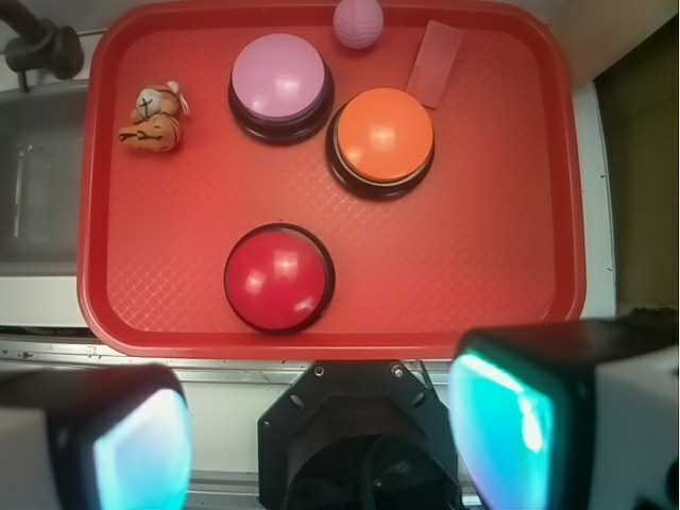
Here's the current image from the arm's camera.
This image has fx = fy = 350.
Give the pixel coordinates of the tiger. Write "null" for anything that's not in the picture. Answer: (152, 117)
